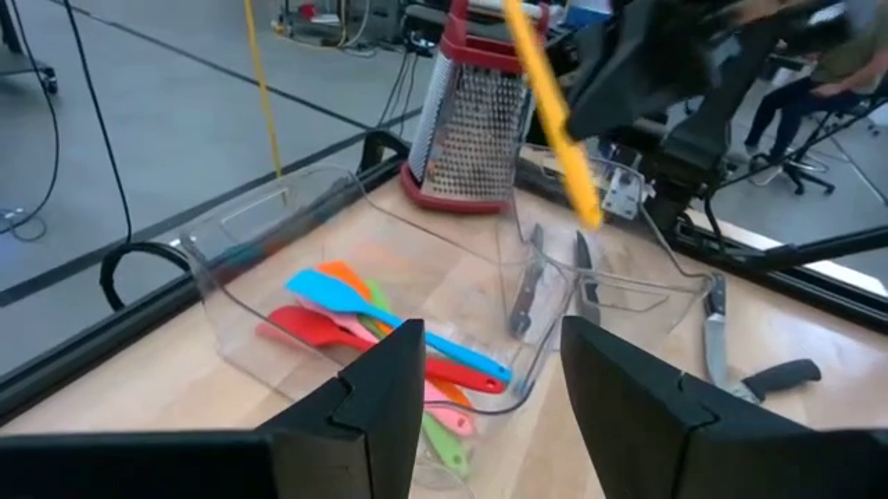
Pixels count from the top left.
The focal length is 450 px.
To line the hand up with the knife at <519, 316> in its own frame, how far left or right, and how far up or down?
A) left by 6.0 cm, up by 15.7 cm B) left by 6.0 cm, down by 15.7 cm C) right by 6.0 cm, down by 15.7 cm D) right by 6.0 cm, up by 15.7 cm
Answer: C) right by 6.0 cm, down by 15.7 cm
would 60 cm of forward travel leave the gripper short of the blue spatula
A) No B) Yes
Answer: A) No
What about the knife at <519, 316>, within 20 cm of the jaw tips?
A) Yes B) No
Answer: B) No
